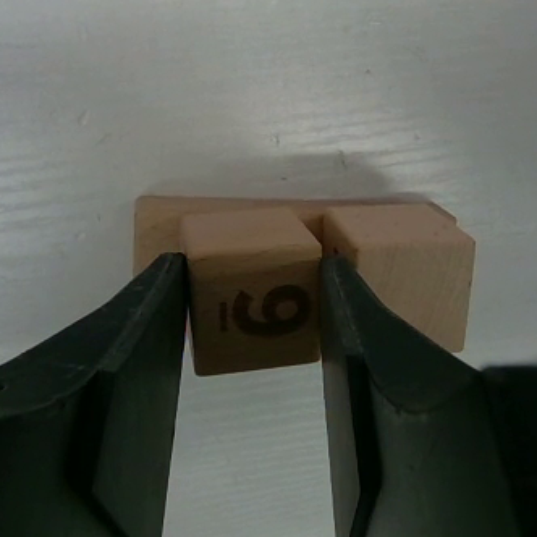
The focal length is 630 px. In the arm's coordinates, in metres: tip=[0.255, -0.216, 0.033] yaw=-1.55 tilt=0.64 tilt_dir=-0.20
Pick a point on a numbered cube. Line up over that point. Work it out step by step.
Numbered cube: pixel (256, 259)
Where the gripper would land: (247, 299)
Error right in the image: about 0.000 m
Error up in the image: about 0.012 m
Image right, in the arm's axes = (cos(yaw), sin(yaw)) = (cos(-1.55), sin(-1.55)) = (0.021, -1.000)
Image up, in the arm's axes = (-sin(yaw), cos(yaw)) = (1.000, 0.021)
Move = error right * image right + error up * image up = 0.000 * (0.021, -1.000) + 0.012 * (1.000, 0.021) = (0.012, 0.000) m
Target = tip + move = (0.255, -0.216) + (0.012, 0.000) = (0.267, -0.216) m
Distance to move = sqrt(0.012^2 + 0.000^2) = 0.012 m
Lined up already (within 0.02 m)? 0.012 < 0.02, so yes
